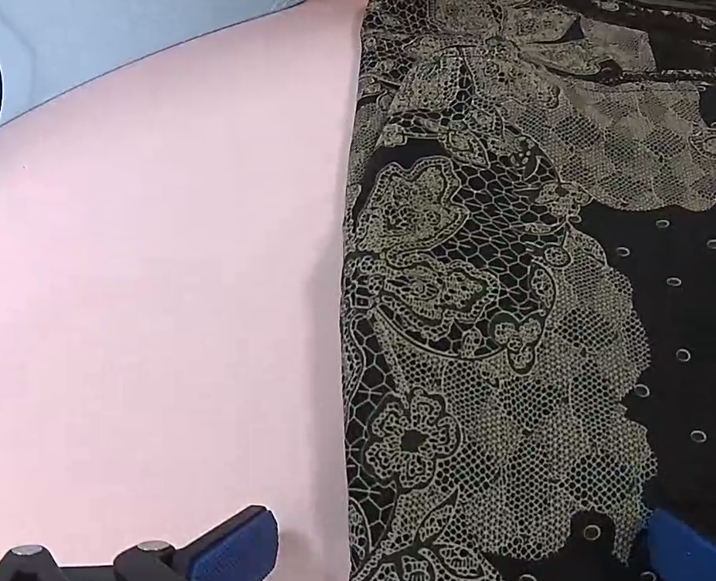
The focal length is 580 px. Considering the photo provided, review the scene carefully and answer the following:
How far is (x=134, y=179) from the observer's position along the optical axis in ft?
0.770

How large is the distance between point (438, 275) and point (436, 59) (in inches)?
4.83

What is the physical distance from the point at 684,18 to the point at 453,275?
0.748 feet

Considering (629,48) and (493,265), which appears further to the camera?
(629,48)

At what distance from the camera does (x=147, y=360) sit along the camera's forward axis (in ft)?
0.567

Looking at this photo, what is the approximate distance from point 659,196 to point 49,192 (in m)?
0.262

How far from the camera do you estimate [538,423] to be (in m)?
0.141

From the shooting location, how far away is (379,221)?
0.186 metres

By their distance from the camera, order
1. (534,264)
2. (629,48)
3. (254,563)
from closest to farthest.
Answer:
1. (254,563)
2. (534,264)
3. (629,48)

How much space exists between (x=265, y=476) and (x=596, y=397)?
3.55 inches

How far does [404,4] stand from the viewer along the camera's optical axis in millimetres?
277

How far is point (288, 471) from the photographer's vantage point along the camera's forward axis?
145mm

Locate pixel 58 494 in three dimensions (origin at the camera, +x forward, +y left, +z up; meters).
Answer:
(0.151, 0.093, -0.056)

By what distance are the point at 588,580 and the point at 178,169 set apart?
0.689 feet

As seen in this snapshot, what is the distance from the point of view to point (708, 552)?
0.281 feet

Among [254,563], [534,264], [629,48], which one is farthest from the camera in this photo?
[629,48]

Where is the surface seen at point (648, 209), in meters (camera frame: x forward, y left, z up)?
(0.177, -0.096, 0.030)

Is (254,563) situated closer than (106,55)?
Yes

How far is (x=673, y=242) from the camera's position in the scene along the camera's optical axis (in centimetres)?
16.7

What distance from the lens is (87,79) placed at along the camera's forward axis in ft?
1.062

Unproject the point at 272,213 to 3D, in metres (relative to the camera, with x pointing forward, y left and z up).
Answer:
(0.202, 0.030, 0.027)

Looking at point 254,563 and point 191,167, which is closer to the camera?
point 254,563

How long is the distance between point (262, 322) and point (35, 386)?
86mm
